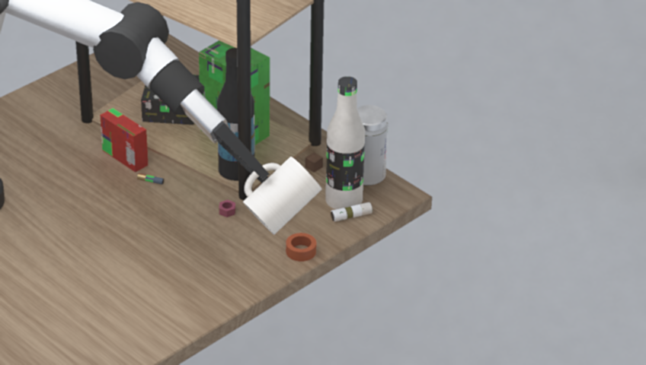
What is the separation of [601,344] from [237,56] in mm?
1502

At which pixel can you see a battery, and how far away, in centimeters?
[150,179], 303.9 centimeters

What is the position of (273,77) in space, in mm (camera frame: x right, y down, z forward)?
(-127, -271, 4829)

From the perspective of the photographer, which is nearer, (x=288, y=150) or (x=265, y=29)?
(x=265, y=29)

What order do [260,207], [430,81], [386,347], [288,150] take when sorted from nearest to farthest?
[260,207] < [288,150] < [386,347] < [430,81]

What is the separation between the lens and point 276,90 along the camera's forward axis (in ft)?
15.700

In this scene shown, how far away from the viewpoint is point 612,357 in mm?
4008

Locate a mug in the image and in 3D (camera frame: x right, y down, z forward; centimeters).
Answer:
[280, 194], at (-6.1, 1.7, 268.2)

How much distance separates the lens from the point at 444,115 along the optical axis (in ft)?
15.455

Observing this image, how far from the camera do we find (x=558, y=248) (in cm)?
429.9

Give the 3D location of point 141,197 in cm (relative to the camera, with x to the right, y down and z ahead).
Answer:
(-29.4, 2.4, 301.4)

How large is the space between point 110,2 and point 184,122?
6.598 feet

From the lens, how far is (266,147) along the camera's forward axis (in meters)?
3.118

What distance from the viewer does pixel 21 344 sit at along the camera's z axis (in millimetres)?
2731

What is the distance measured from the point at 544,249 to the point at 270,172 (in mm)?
1380

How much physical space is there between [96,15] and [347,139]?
452mm

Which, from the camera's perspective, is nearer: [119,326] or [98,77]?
[119,326]

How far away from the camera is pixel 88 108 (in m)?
3.155

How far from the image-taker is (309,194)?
2.697m
